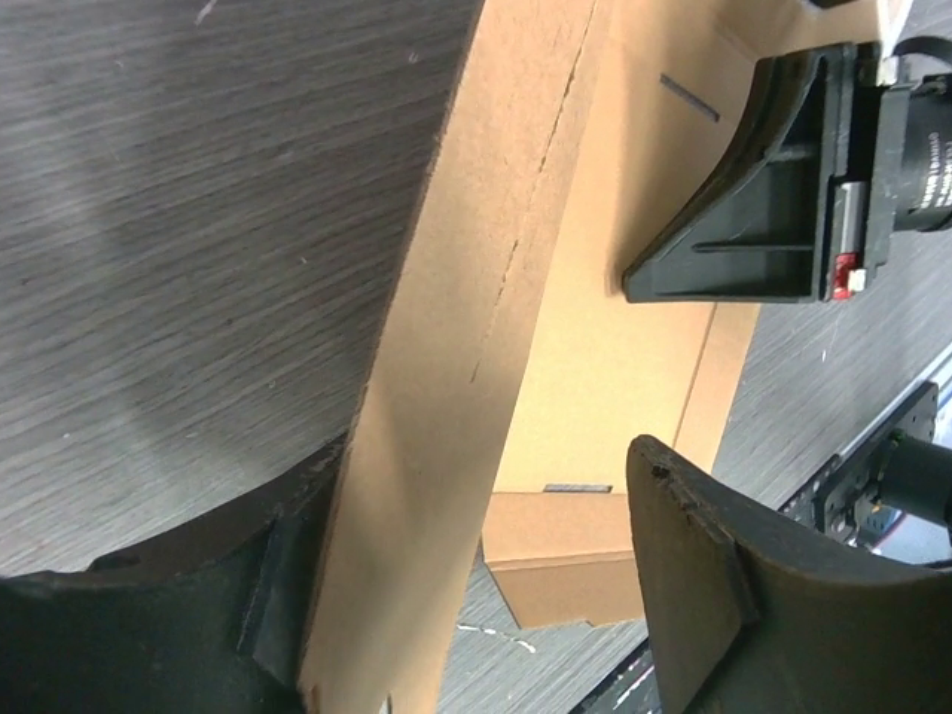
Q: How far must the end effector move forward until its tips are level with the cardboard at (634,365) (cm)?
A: About 12.1cm
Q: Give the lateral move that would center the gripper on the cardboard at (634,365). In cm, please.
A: Right: 6.4cm
